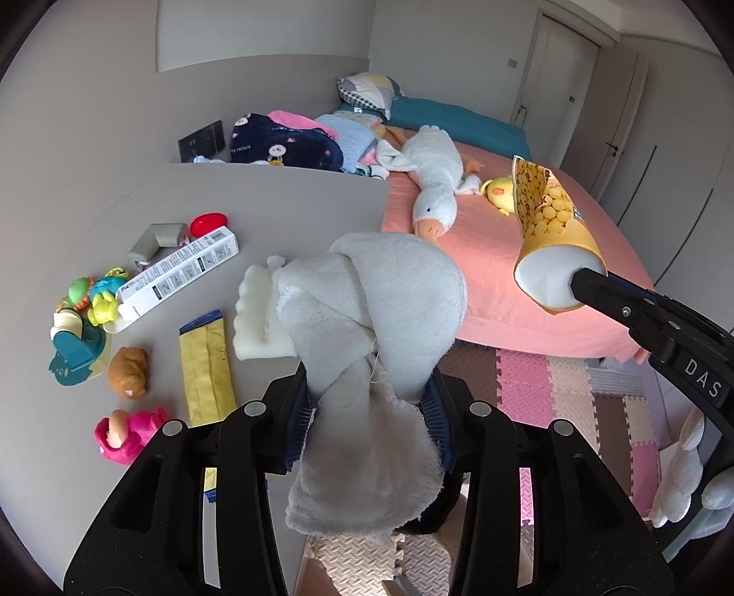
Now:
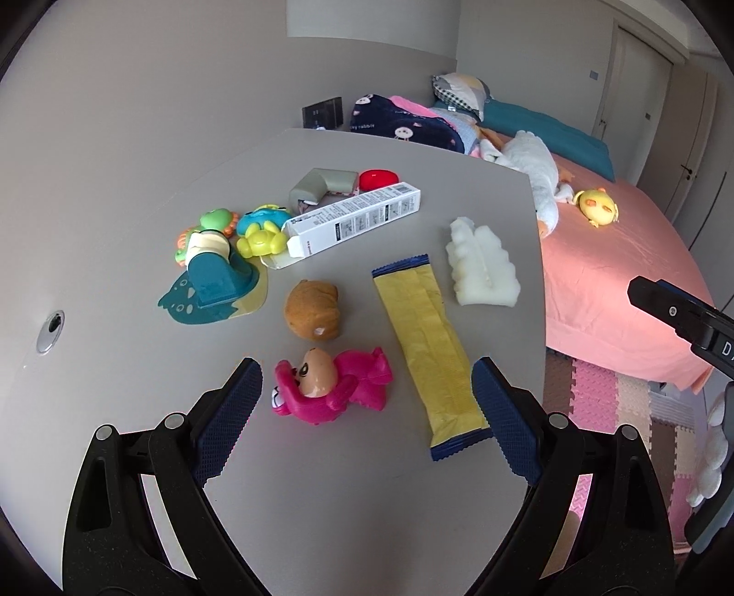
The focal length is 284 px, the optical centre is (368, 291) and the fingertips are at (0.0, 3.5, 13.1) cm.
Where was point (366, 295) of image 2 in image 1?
[173, 354]
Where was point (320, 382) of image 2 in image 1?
[116, 437]
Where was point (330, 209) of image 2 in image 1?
[150, 271]
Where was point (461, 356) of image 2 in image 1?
[221, 415]
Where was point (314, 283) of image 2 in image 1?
[127, 350]
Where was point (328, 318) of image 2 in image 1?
[130, 383]
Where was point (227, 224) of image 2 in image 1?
[84, 295]
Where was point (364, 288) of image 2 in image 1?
[172, 346]
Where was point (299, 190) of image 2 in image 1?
[133, 253]
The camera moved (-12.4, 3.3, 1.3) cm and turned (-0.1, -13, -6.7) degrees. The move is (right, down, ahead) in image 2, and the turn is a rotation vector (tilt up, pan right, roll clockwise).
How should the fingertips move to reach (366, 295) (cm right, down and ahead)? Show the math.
Same point in image 1: (173, 354)
Lens distortion: too large to triangulate
Estimated depth ≈ 21.9 cm
Right of the camera = (x − centre x) × depth / focal length = (366 − 368) × 21.9 / 284 = -0.2 cm
Down from the camera = (y − centre y) × depth / focal length = (295 − 291) × 21.9 / 284 = 0.3 cm
Offset = (right, down, depth) − fingertips = (-0.2, 0.3, 21.9) − (0.0, 3.5, 13.1) = (-0.2, -3.2, 8.8) cm
If I closed now, would that point be between the fingertips? no
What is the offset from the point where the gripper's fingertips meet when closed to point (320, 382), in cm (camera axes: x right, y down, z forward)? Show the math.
Same point in image 1: (116, 437)
Lens distortion: too large to triangulate
Estimated depth ≈ 13.4 cm
Right of the camera ≈ -2.4 cm
Down from the camera ≈ 4.5 cm
Offset = (right, down, depth) − fingertips = (-2.4, 4.5, 13.4) − (0.0, 3.5, 13.1) = (-2.4, 1.0, 0.3) cm
If I closed now, would that point be between the fingertips? maybe
